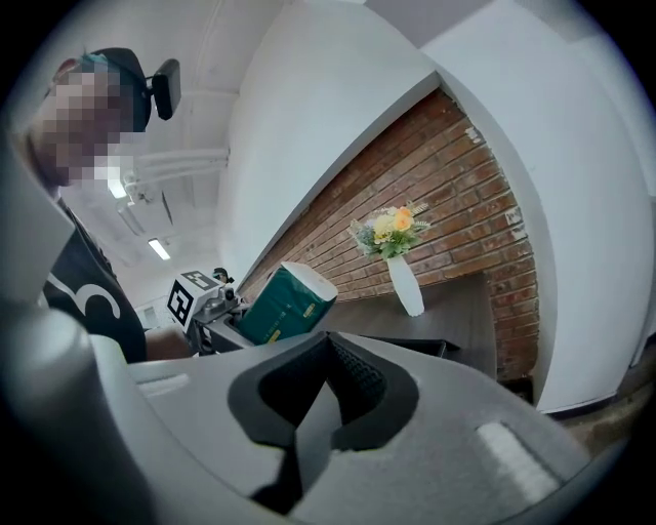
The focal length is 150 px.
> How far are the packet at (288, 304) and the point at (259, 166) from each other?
approx. 1.286 meters
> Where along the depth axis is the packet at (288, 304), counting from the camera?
approx. 0.165 meters
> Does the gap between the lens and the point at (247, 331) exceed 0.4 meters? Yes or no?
no
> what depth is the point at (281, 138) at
approx. 0.805 meters
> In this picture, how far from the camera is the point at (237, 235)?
approx. 1.980 meters
